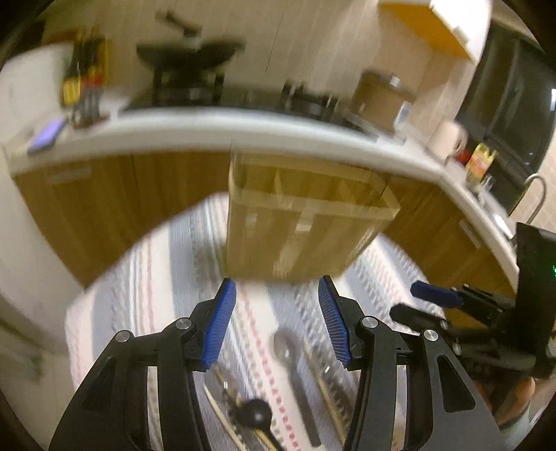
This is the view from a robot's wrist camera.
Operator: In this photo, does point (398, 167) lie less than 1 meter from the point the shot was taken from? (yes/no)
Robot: yes
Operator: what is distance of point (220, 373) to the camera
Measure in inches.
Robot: 7.6 inches
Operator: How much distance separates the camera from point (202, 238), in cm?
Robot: 31.1 centimeters
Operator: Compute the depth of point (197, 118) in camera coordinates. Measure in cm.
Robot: 35.6 centimeters
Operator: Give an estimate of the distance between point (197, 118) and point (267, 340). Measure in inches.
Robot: 15.8 inches
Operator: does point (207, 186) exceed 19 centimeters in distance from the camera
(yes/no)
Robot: yes
